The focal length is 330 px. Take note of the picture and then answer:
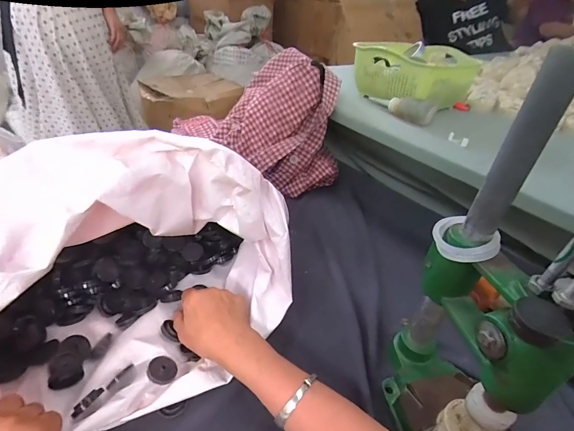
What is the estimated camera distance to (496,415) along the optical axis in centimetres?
29.8

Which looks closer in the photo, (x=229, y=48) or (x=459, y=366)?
(x=459, y=366)

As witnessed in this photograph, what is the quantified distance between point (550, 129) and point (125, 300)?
0.51 meters

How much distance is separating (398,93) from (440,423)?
605mm

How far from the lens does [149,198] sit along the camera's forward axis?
36.0cm

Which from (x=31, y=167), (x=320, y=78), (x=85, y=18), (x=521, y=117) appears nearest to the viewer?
(x=521, y=117)

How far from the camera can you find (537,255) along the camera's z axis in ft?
2.01

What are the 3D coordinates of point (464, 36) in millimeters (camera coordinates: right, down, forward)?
(985, -990, 1818)

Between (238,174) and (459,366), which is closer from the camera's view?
(238,174)

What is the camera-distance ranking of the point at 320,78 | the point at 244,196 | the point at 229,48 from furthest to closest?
the point at 229,48
the point at 320,78
the point at 244,196

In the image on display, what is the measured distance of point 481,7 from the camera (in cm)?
172.6

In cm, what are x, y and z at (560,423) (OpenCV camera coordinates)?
(32.4, 24.6, 38.9)

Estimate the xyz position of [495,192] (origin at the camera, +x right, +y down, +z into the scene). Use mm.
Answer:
(179, -20, 282)

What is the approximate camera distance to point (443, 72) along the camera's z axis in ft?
2.20

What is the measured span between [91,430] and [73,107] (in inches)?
48.13

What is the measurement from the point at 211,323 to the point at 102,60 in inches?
46.90

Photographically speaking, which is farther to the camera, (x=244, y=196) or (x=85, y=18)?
(x=85, y=18)

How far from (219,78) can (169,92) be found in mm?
453

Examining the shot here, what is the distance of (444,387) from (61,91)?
139.9cm

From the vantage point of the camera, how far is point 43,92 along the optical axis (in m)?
1.16

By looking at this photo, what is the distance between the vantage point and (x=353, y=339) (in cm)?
44.3

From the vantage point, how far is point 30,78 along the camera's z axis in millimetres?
1157

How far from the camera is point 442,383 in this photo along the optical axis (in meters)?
0.39
